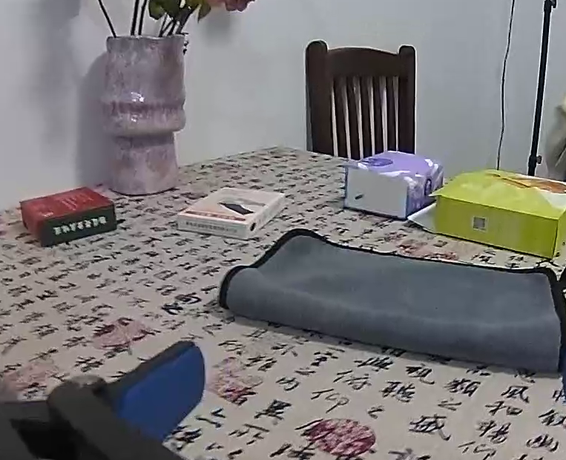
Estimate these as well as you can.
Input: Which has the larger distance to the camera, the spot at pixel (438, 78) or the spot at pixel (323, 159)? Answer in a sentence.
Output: The spot at pixel (438, 78), it's more distant.
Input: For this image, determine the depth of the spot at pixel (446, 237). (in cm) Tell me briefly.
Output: 67.9 cm.
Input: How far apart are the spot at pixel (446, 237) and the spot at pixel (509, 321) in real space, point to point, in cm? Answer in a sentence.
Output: It's about 28.2 cm.
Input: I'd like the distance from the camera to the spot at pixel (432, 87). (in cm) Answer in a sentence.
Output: It's roughly 166.0 cm from the lens.
